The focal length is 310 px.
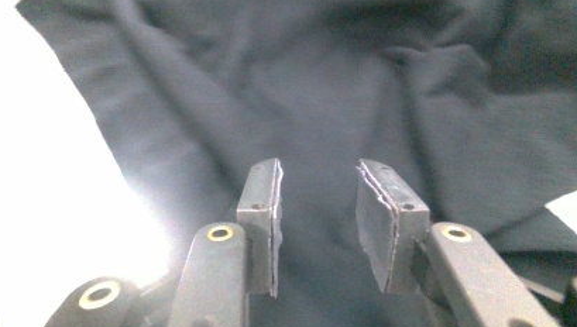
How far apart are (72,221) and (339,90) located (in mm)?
162

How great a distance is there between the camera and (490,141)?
17.2 centimetres

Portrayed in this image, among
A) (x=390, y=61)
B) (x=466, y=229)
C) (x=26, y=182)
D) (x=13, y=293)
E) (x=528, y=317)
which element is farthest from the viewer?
(x=390, y=61)

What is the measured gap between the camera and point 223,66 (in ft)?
0.641

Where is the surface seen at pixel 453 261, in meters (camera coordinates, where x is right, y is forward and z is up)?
(0.032, 0.058, -0.019)

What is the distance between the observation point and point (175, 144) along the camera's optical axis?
6.74 inches

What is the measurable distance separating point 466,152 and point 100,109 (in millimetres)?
211

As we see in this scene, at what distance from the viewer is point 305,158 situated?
169 millimetres

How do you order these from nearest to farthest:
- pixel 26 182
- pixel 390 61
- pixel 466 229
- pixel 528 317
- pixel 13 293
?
pixel 528 317 < pixel 466 229 < pixel 13 293 < pixel 26 182 < pixel 390 61

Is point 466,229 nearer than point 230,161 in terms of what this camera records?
Yes

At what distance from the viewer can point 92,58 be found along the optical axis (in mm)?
201

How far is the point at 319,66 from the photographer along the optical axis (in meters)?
0.200

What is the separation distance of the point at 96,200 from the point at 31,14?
16.0 cm

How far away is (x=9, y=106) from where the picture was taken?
19.1 centimetres

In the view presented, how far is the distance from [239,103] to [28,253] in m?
0.126

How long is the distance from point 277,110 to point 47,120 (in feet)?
0.456

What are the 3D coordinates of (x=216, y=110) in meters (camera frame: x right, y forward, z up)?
(-0.042, 0.178, 0.031)

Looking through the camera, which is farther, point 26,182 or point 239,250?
point 26,182

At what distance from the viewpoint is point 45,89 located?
0.198 metres

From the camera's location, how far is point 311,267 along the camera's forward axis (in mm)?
135

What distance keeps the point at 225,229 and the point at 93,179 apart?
128mm

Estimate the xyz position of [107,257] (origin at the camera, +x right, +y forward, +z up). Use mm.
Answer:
(-83, 141, -43)

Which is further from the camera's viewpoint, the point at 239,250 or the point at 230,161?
the point at 230,161
